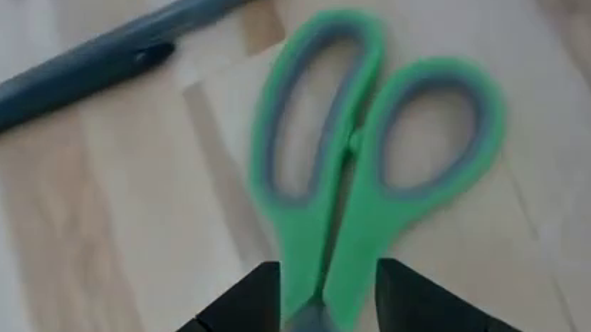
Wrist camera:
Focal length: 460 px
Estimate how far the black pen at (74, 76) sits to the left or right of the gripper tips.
3.6 in to the left.
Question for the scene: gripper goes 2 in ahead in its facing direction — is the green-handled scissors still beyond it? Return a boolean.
False
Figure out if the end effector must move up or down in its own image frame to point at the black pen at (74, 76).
Up.
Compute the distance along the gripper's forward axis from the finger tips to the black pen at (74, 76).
3.3 in.
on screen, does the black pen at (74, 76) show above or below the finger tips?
Above.
